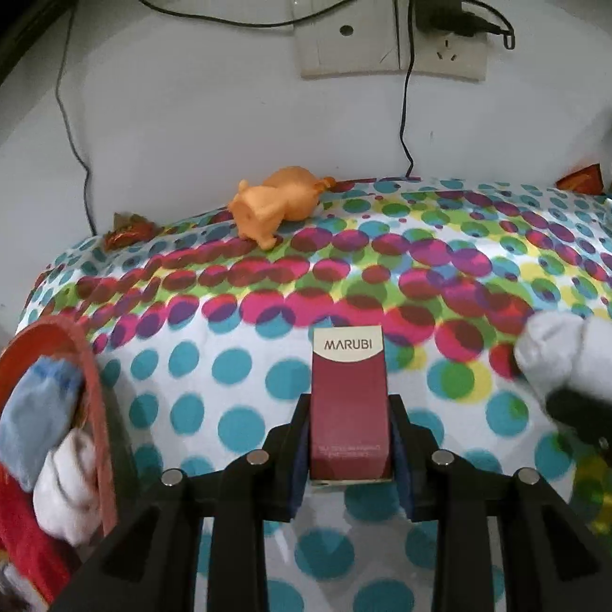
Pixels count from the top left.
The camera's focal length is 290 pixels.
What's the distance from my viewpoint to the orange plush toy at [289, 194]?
About 19.0 centimetres.

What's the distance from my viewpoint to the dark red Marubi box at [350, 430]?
About 9.5 centimetres.

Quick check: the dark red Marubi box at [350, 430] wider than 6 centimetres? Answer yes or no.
No.

